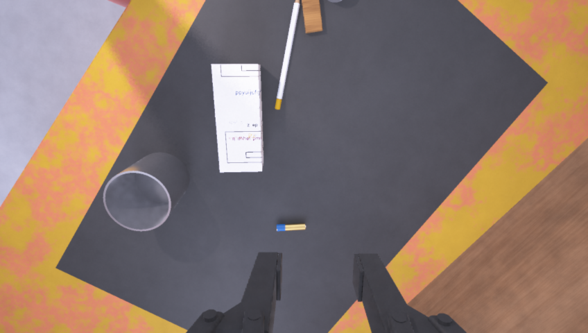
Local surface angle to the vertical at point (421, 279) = 90 deg
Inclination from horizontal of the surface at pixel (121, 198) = 90 deg
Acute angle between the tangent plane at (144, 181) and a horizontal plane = 0 deg
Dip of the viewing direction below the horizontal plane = 72 deg
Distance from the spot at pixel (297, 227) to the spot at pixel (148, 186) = 226 mm
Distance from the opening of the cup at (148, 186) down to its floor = 78 mm
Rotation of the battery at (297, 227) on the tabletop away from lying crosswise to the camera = 2 deg
